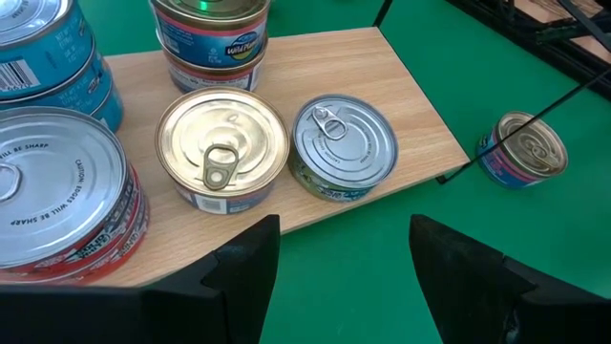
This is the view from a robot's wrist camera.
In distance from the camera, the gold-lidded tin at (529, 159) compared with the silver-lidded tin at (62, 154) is farther.
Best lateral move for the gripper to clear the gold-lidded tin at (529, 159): left.
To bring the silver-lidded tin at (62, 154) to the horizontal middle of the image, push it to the right.
